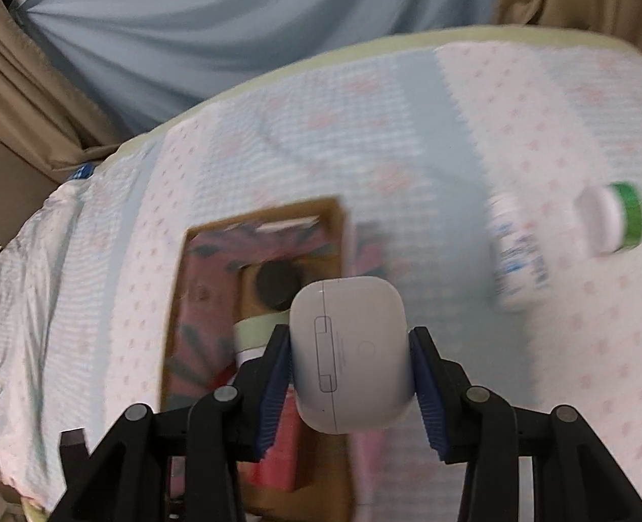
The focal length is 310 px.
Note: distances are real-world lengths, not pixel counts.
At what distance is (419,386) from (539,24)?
0.72 metres

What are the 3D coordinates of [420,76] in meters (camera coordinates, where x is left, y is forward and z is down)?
(-0.143, 0.389, -0.277)

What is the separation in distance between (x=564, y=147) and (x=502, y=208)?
0.511ft

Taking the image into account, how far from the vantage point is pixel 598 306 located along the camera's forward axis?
206 mm

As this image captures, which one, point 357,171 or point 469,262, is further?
point 357,171

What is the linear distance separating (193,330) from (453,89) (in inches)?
17.31

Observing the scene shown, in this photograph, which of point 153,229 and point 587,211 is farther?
point 153,229

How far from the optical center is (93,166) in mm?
775

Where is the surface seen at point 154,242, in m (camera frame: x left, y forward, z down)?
(0.282, 0.470, -0.030)

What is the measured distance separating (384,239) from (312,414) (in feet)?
0.81

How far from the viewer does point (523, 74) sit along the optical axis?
1.059 feet

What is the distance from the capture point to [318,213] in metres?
0.26

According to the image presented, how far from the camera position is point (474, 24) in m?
0.55

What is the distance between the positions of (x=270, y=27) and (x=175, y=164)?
45.1 cm

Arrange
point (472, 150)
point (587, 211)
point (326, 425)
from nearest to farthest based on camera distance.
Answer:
point (326, 425) < point (587, 211) < point (472, 150)

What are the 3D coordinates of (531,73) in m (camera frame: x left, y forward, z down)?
(-0.305, 0.318, -0.279)

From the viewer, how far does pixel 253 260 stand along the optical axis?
0.35 metres

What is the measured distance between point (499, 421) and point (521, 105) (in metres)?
0.41

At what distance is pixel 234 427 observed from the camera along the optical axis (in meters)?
0.07

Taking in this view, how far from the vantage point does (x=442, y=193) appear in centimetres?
31.2

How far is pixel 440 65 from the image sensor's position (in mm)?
382

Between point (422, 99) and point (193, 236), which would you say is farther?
point (422, 99)

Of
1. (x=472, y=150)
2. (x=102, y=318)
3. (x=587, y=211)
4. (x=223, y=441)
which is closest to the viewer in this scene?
(x=223, y=441)
